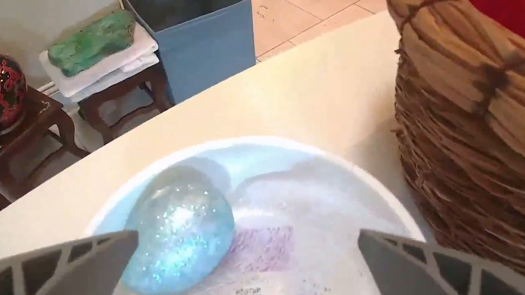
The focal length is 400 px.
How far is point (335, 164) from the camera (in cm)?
17.2
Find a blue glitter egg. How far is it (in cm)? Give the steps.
Position in the image: (179, 217)
Edges: (134, 291), (212, 182)
Span in the image = √((212 − 134)² + (291 − 182)²) = 134 px
Actual span ≈ 5.4 cm
Distance = focal length × actual span ÷ span in the image = 400 × 5.4 ÷ 134 = 16.1 cm
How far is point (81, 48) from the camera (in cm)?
108.9
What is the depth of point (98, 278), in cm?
9.7
